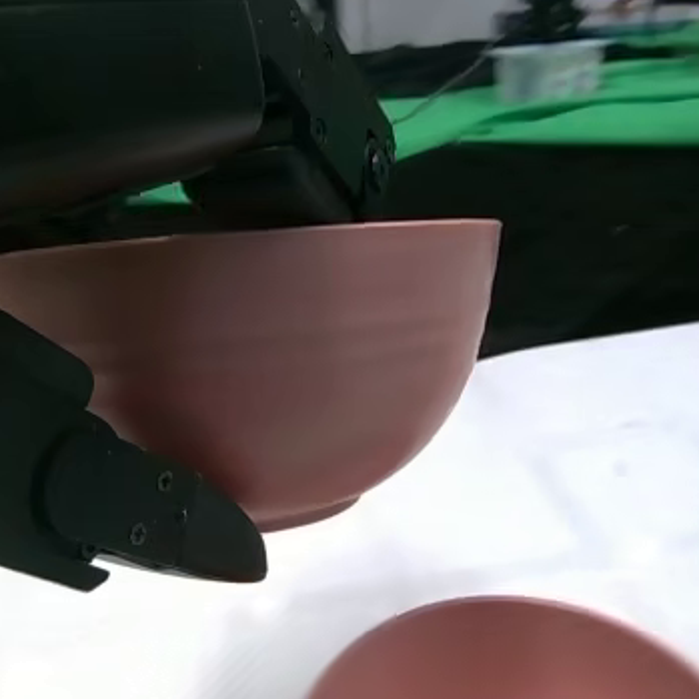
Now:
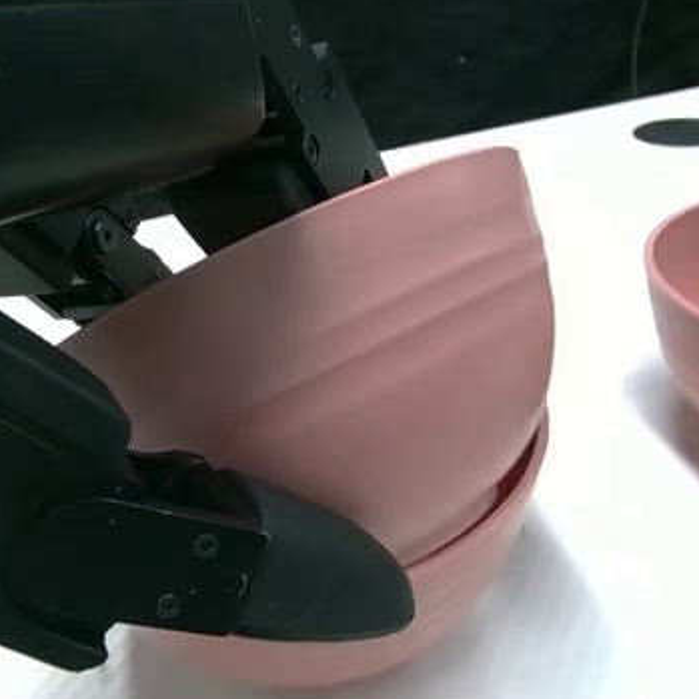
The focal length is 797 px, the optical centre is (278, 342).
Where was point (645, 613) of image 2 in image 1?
out of view
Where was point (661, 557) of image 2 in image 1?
out of view
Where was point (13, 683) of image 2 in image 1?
out of view
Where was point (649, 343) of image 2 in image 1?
out of view
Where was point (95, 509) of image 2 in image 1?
on the gripper
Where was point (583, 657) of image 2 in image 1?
out of view
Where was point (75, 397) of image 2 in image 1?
on the gripper
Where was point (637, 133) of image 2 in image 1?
out of view
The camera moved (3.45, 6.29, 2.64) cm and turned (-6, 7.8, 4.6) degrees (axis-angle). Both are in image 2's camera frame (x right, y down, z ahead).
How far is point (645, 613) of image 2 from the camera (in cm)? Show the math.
In image 1: out of view, so can't triangulate
Depth by eye ≈ 20.0 cm
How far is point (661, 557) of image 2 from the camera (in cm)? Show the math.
In image 1: out of view, so can't triangulate
Depth by eye ≈ 21.5 cm
